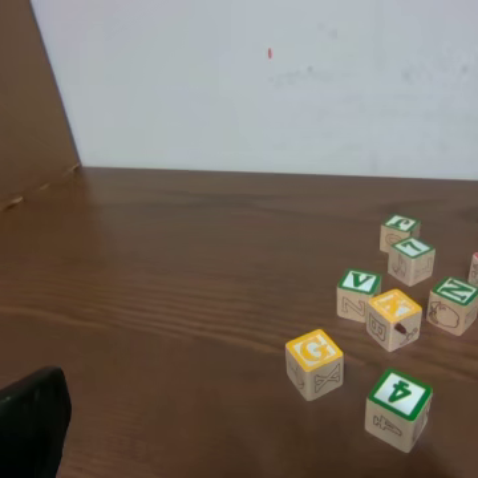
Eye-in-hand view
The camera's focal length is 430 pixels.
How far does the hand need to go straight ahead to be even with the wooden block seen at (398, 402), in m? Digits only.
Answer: 0.113
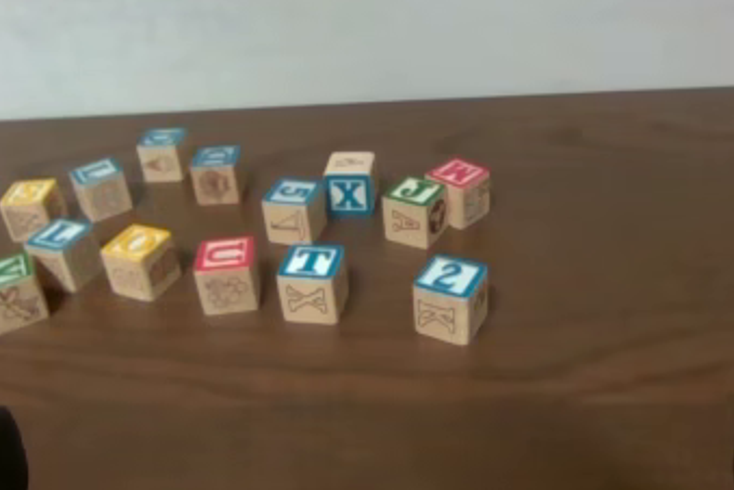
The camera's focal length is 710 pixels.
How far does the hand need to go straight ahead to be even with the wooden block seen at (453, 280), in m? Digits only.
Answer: 0.230
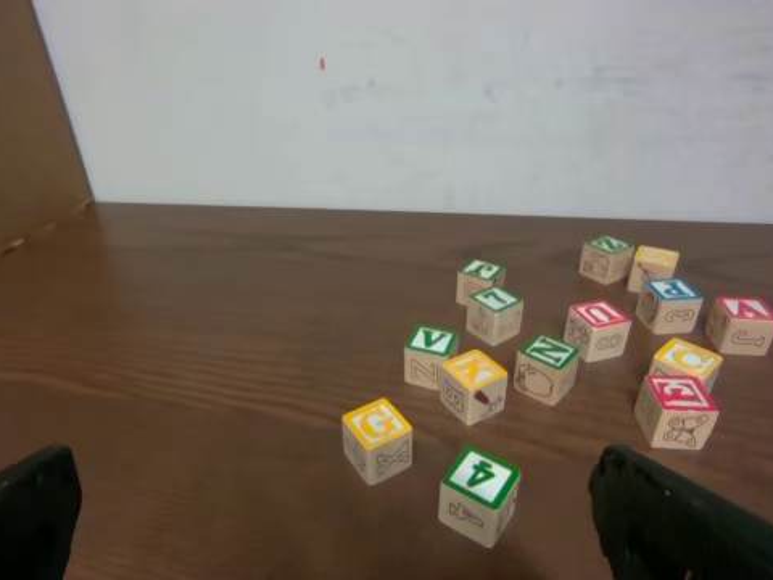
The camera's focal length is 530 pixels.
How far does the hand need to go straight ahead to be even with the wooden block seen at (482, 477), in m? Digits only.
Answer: 0.119
